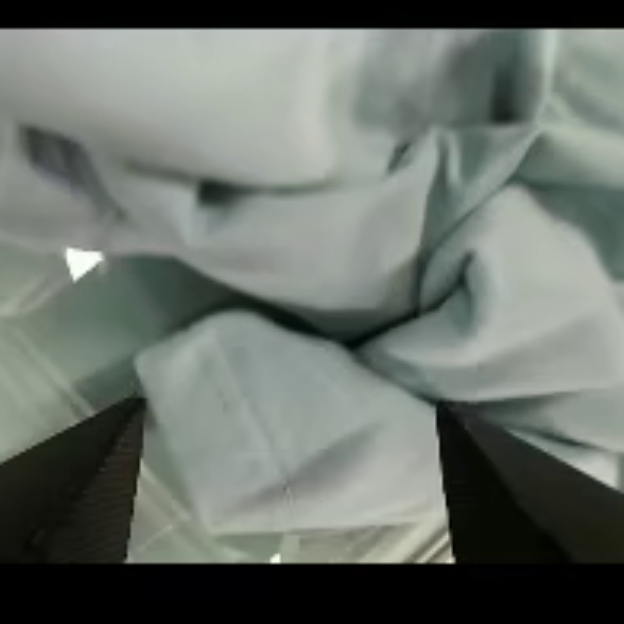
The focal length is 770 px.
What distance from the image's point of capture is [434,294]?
216 millimetres

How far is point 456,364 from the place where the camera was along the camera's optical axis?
212 millimetres

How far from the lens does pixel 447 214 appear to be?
8.57 inches

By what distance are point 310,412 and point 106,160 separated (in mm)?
84

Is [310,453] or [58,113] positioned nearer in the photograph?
[58,113]

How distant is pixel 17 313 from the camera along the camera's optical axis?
0.566ft

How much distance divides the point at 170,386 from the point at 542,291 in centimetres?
10.5

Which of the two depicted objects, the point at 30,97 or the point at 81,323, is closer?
the point at 30,97

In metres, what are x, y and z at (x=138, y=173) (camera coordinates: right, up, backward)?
(-0.039, 0.031, -0.173)

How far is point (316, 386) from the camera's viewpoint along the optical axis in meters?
0.207

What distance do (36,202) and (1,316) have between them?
0.028 metres

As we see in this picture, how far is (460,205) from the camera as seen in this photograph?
0.218 meters

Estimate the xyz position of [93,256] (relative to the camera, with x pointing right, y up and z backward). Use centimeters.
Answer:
(-5.1, 1.3, -17.9)

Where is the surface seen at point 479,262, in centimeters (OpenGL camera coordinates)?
(4.5, 1.3, -20.9)

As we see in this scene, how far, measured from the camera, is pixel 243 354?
0.202 m

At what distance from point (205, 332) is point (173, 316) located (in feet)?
0.044

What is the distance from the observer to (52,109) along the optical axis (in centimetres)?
15.1

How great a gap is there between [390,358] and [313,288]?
0.032 meters

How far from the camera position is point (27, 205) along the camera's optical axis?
16.0cm

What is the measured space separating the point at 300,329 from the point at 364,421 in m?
0.033

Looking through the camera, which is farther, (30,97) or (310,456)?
(310,456)
